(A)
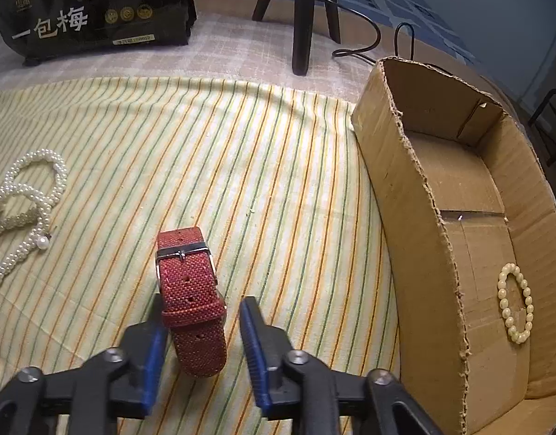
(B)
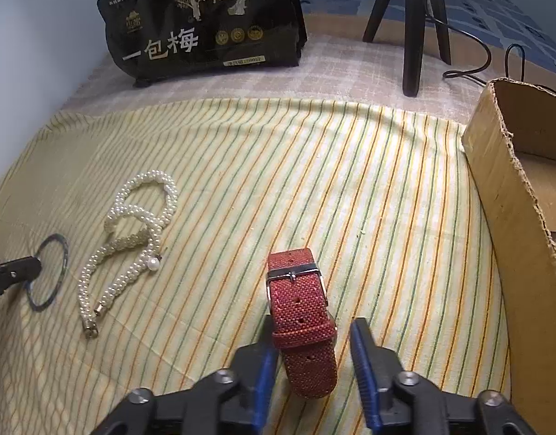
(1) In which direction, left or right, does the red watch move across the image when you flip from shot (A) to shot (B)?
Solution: right
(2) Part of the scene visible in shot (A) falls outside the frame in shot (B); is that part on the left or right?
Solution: right
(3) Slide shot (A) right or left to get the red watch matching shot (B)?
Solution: right
